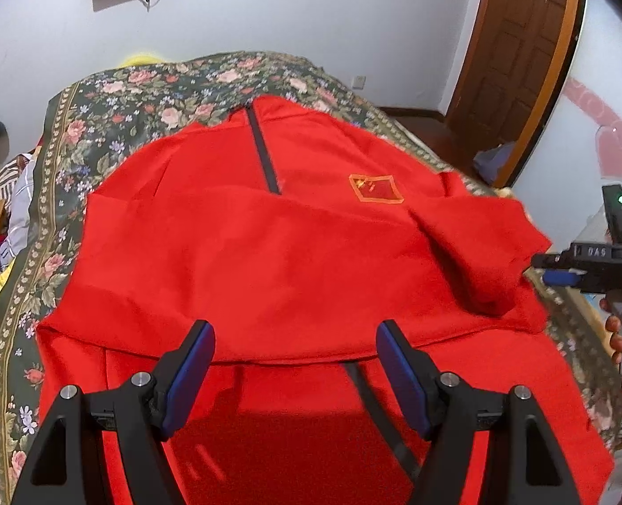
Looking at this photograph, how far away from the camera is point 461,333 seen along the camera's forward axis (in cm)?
17.3

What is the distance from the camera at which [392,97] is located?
1.627 meters

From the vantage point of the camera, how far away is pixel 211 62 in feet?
1.748

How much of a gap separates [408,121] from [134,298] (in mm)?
2008

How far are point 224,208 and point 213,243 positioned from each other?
3.9cm

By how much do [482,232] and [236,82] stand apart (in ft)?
1.701

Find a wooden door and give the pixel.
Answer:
[517, 57]

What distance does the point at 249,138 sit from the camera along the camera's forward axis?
30.0 centimetres

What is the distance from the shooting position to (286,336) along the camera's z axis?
0.173 m

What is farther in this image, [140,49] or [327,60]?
[327,60]

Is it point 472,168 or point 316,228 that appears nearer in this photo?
point 316,228

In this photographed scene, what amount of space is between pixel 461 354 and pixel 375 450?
88mm

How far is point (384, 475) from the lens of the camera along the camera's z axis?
0.109 meters

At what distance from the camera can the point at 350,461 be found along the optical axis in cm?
11.9

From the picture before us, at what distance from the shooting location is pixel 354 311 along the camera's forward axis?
191 millimetres

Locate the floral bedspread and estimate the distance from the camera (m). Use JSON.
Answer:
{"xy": [117, 101], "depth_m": 0.357}

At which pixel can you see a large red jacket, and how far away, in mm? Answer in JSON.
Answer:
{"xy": [277, 252], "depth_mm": 215}

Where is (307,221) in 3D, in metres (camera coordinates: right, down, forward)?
(-0.003, -0.027, 0.239)

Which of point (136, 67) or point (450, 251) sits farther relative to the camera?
point (136, 67)

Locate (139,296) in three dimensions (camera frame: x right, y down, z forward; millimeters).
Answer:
(-141, 36, 190)
